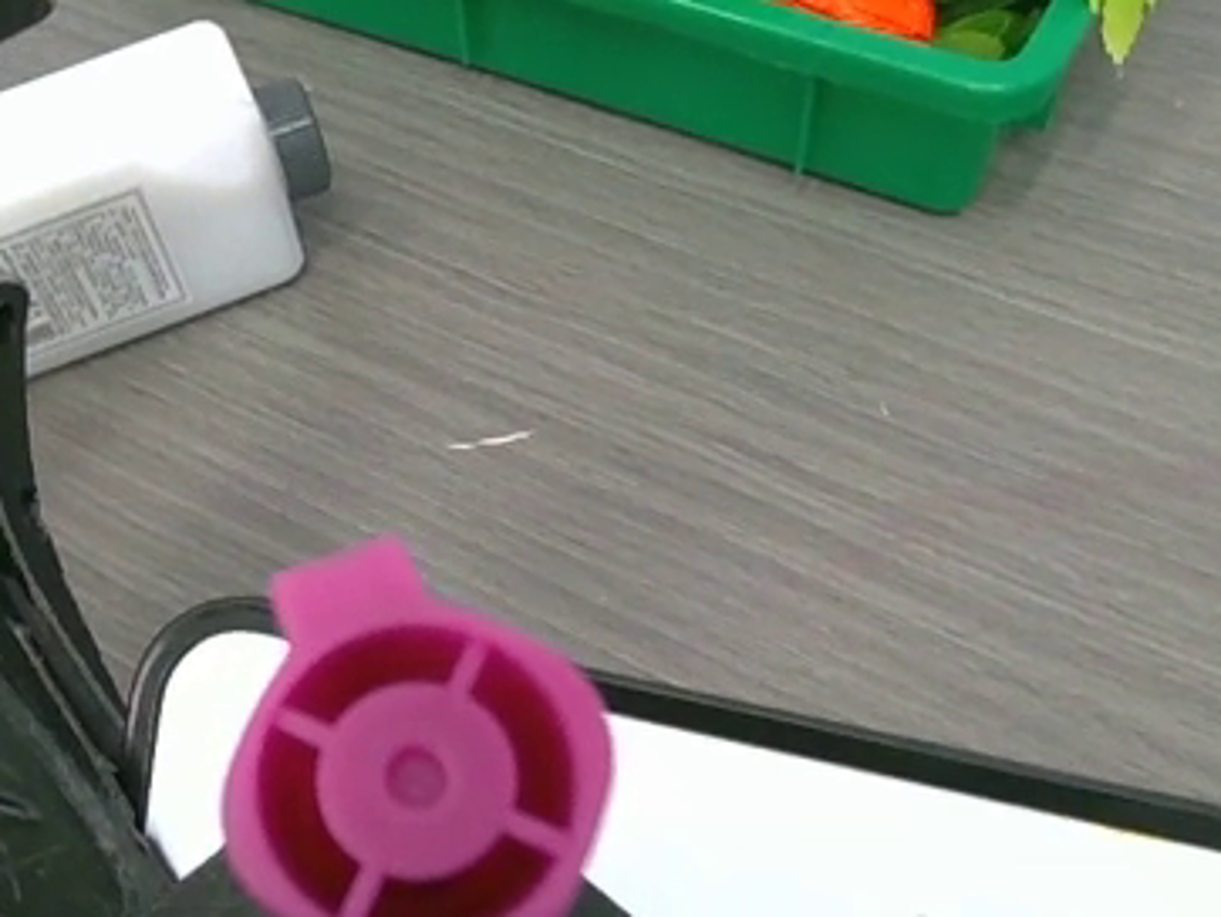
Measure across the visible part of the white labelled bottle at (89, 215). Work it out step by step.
Physical size ≈ 8.1 cm
Opposite edges: (39, 80), (135, 339)
Size in pixels = √((135 − 39)² + (339 − 80)²) = 276 px
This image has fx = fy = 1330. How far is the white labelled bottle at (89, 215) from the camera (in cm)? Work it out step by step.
Depth = focal length × physical size / size in pixels = 1330 × 8.1 / 276 = 39.0 cm
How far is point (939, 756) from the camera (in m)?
0.18
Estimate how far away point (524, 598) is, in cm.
36.4
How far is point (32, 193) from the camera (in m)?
0.37
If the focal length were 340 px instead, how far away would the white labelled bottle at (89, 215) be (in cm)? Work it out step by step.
Depth = focal length × physical size / size in pixels = 340 × 8.1 / 276 = 10.0 cm
